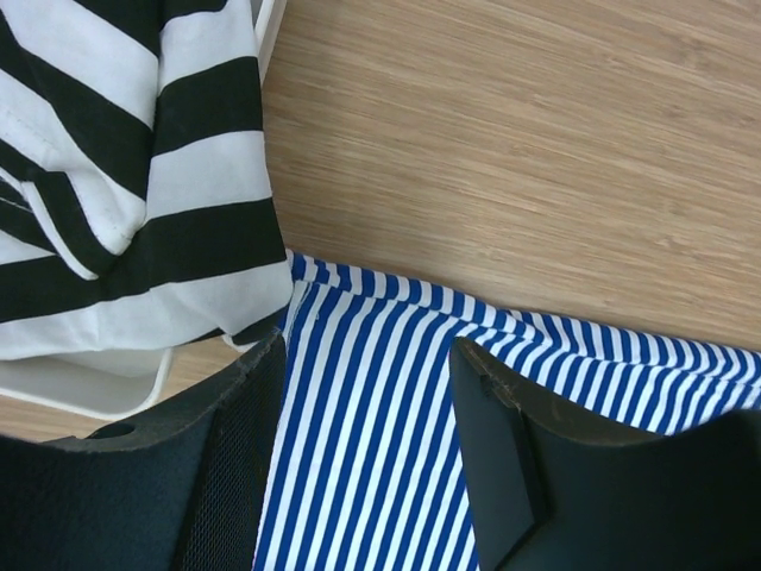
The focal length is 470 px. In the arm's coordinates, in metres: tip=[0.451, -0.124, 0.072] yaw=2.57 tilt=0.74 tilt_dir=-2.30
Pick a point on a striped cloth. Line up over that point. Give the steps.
Striped cloth: at (365, 488)
Going straight down, the gripper lands at: (356, 313)
Gap right in the image ~ 0.005 m
Gap up in the image ~ -0.085 m
Image right, in the arm's axes = (cos(yaw), sin(yaw)) = (cos(2.57), sin(2.57)) = (-0.841, 0.541)
Image up, in the arm's axes = (-sin(yaw), cos(yaw)) = (-0.541, -0.841)
Move = gap right * image right + gap up * image up = 0.005 * (-0.841, 0.541) + (-0.085) * (-0.541, -0.841) = (0.042, 0.074) m
Goal = tip + move = (0.451, -0.124) + (0.042, 0.074) = (0.493, -0.050) m
Distance to move = sqrt(0.042**2 + 0.074**2) = 0.085 m
Lined up already (within 0.02 m)? 0.085 >= 0.02, so no
